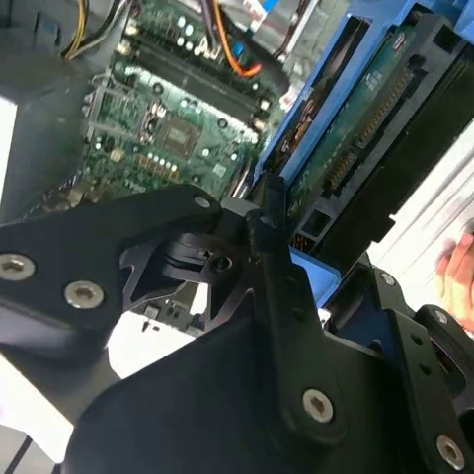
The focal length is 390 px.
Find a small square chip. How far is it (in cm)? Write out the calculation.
Position in the image: (180, 135)
Opposite edges: (161, 127), (195, 144)
Apparent size = √((195 - 161)² + (144 - 127)²) = 38 px
Actual size ≈ 4.0 cm
Distance from the camera = focal length × actual size / apparent size = 390 × 4.0 / 38 = 41.1 cm
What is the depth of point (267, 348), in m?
0.072
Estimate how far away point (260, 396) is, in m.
0.067
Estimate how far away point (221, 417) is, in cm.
6.2
